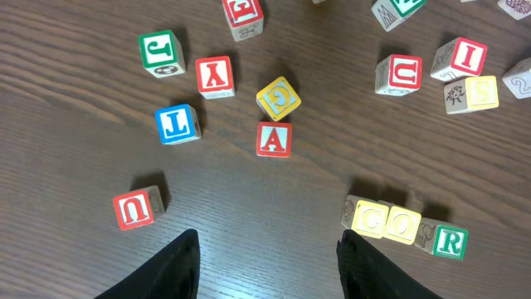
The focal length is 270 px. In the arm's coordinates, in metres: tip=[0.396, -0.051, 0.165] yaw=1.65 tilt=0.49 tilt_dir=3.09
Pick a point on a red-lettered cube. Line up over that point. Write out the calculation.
Red-lettered cube: pixel (214, 69)
Where the gripper would land: (254, 189)
Offset right in the picture ≈ -0.038 m
Offset up in the picture ≈ 0.108 m
Picture right, in the arm's axes = (cos(yaw), sin(yaw)) = (cos(1.65), sin(1.65)) = (-0.079, 0.997)
Picture up, in the arm's axes = (-sin(yaw), cos(yaw)) = (-0.997, -0.079)
Move = offset right · picture right + offset up · picture up = -0.038 · (-0.079, 0.997) + 0.108 · (-0.997, -0.079) = (-0.105, -0.046) m
Target = tip + move = (0.396, -0.051) + (-0.105, -0.046) = (0.291, -0.097) m
Distance to move = √((-0.105)² + (-0.046)²) = 0.115 m
Lined up before the move (within 0.02 m)? 0.115 ≥ 0.02, so no
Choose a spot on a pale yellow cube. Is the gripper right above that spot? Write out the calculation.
Pale yellow cube: pixel (371, 213)
Where the gripper would land: (254, 189)
Offset right in the picture ≈ 0.104 m
Offset up in the picture ≈ -0.017 m
Picture right, in the arm's axes = (cos(yaw), sin(yaw)) = (cos(1.65), sin(1.65)) = (-0.079, 0.997)
Picture up, in the arm's axes = (-sin(yaw), cos(yaw)) = (-0.997, -0.079)
Move = offset right · picture right + offset up · picture up = 0.104 · (-0.079, 0.997) + (-0.017) · (-0.997, -0.079) = (0.009, 0.105) m
Target = tip + move = (0.396, -0.051) + (0.009, 0.105) = (0.405, 0.054) m
Distance to move = √(0.009² + 0.105²) = 0.105 m
Lined up (within 0.02 m)? 0.105 ≥ 0.02, so no
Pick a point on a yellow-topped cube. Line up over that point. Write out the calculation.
Yellow-topped cube: pixel (277, 98)
Where the gripper would land: (254, 189)
Offset right in the picture ≈ 0.019 m
Offset up in the picture ≈ 0.084 m
Picture right, in the arm's axes = (cos(yaw), sin(yaw)) = (cos(1.65), sin(1.65)) = (-0.079, 0.997)
Picture up, in the arm's axes = (-sin(yaw), cos(yaw)) = (-0.997, -0.079)
Move = offset right · picture right + offset up · picture up = 0.019 · (-0.079, 0.997) + 0.084 · (-0.997, -0.079) = (-0.085, 0.012) m
Target = tip + move = (0.396, -0.051) + (-0.085, 0.012) = (0.311, -0.039) m
Distance to move = √((-0.085)² + 0.012²) = 0.086 m
Lined up before the move (within 0.02 m)? 0.086 ≥ 0.02, so no
